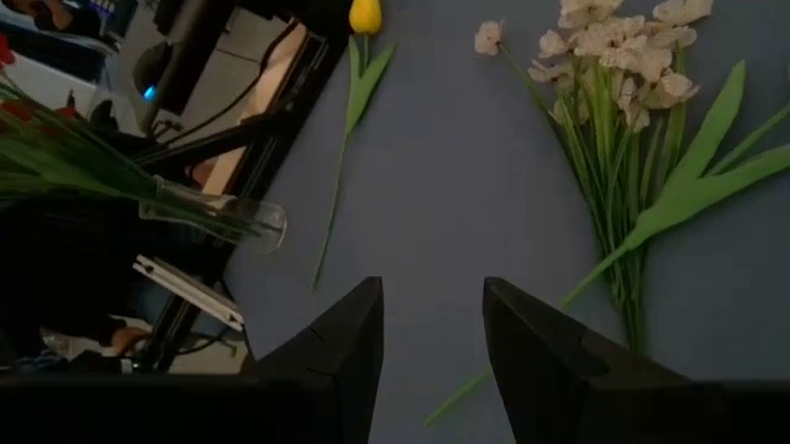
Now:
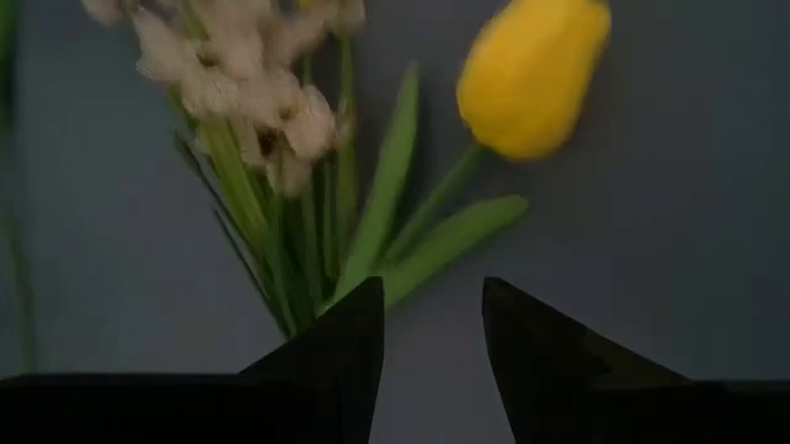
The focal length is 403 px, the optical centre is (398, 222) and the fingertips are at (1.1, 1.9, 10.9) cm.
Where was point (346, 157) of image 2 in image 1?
[678, 117]
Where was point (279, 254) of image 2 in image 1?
[615, 176]
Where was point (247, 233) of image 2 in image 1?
[600, 153]
